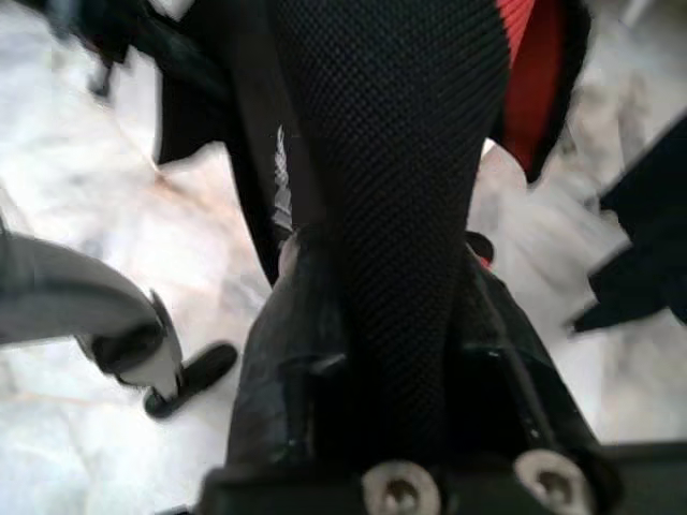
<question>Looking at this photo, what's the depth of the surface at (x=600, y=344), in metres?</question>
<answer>0.868 metres</answer>
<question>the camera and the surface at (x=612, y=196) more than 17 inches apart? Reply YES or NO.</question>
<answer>YES</answer>
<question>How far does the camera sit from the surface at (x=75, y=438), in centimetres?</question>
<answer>81.8 centimetres</answer>
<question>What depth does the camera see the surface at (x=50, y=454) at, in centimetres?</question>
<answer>81.4 centimetres</answer>
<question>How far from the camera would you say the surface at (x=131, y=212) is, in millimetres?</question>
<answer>1021 millimetres</answer>
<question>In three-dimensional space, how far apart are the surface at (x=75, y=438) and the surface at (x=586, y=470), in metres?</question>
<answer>0.991 metres</answer>
